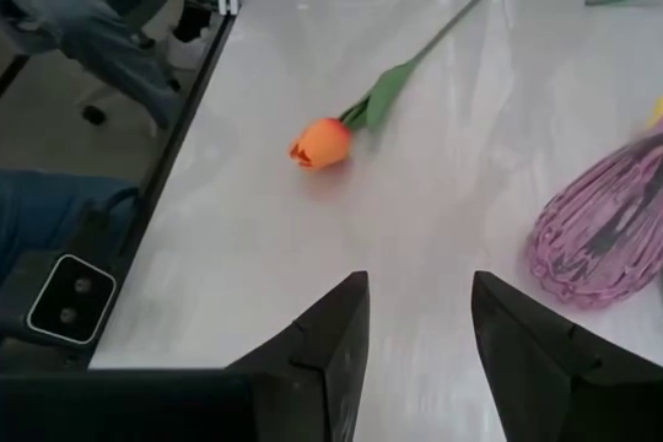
If the camera were pointing due north, would the orange tulip at (321, 143) be east or west of the pink vase at (625, 221)?
=> west
To push the pink vase at (625, 221) aside, should the gripper travel along the left or right part of the frame?
=> right
If someone wants the gripper to back off from the orange tulip at (321, 143), which way, left or right, should they move it in the camera's view?
=> right
Suppose the image is mirrored top-to-bottom; is the pink vase at (625, 221) then positioned higher in it than the orange tulip at (321, 143)?
=> yes
Scanning this photo from top to bottom, which do you reach first, the pink vase at (625, 221) or the orange tulip at (321, 143)?
=> the orange tulip
